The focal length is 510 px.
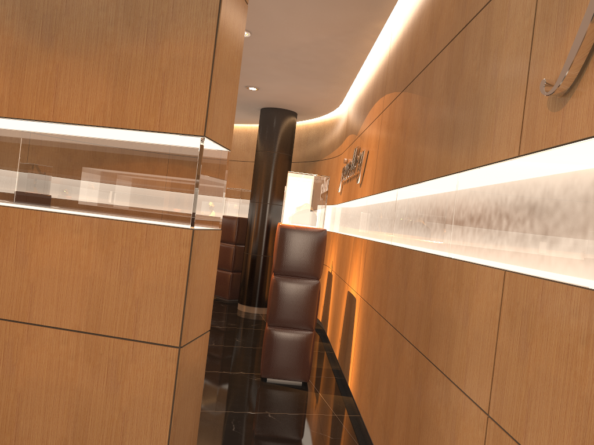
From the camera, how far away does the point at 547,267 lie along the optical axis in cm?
154

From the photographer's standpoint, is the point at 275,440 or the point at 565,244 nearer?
the point at 565,244

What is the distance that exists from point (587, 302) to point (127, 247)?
1763 millimetres

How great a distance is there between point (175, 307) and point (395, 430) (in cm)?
156

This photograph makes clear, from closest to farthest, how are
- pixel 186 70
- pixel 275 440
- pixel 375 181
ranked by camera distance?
1. pixel 186 70
2. pixel 275 440
3. pixel 375 181

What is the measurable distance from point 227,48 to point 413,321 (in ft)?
5.69

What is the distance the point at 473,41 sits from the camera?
2.41 metres

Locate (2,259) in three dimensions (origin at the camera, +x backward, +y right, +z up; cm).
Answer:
(-235, -135, -17)

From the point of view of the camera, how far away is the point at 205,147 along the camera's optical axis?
2240mm

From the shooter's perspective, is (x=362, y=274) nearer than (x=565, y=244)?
No

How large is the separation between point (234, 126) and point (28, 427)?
27.7ft

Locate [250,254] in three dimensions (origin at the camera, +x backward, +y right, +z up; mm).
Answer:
(-8279, -742, -509)

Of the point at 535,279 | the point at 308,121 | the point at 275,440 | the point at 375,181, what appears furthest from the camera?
the point at 308,121

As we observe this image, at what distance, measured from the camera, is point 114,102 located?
2282 mm

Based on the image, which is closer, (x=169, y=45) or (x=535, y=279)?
(x=535, y=279)

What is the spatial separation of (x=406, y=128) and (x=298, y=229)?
1626 mm

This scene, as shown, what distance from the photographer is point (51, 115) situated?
7.63ft

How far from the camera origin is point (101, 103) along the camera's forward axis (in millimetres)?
2291

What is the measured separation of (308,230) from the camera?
484 cm

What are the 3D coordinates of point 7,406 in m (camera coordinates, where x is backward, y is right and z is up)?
(-2.33, -1.31, -0.84)

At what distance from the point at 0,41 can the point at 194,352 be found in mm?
1696

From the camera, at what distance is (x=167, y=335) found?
7.31 feet

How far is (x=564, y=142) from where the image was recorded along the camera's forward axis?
152cm
